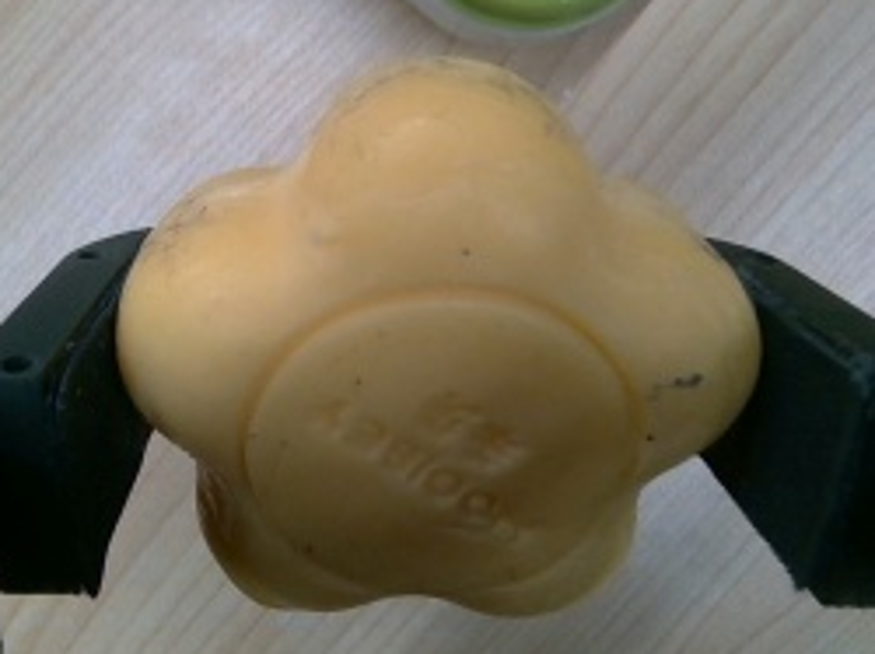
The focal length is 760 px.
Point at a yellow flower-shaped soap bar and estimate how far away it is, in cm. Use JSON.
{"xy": [442, 333], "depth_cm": 5.8}
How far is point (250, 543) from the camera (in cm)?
7.2
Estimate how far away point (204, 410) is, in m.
0.06
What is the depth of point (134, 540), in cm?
16.9
